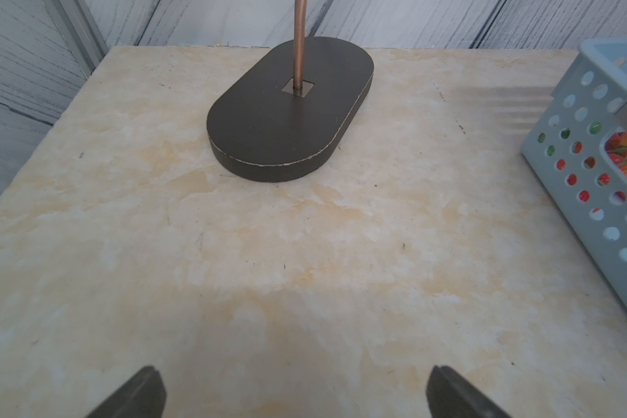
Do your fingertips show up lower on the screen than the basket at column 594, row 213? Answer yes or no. Yes.
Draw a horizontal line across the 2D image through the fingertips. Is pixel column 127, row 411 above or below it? Below.
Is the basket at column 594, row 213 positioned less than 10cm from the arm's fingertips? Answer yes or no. No.
